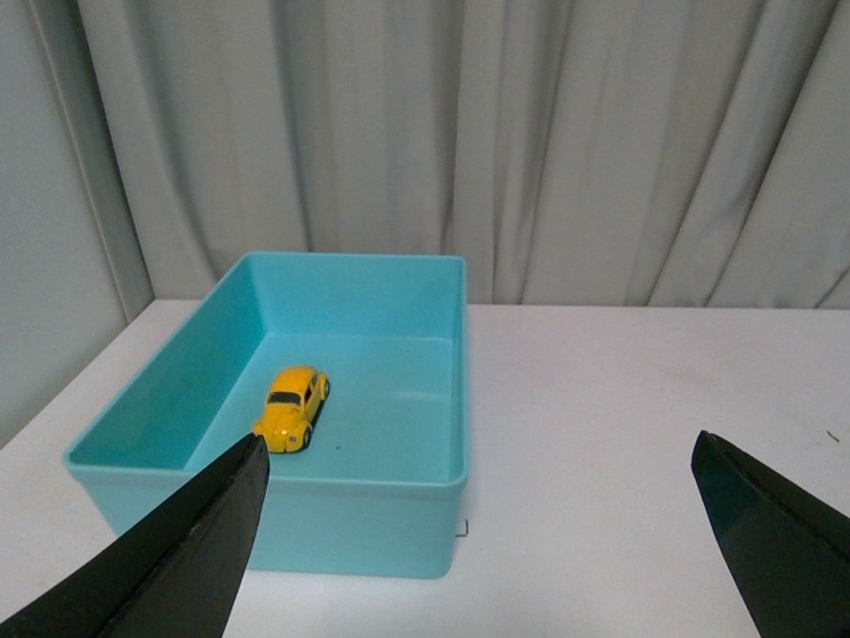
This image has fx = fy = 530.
- Does the TCP fall short of the yellow beetle toy after 7.8 inches along its heading?
= Yes
- Is the gripper to the left of the yellow beetle toy in the image?
= No
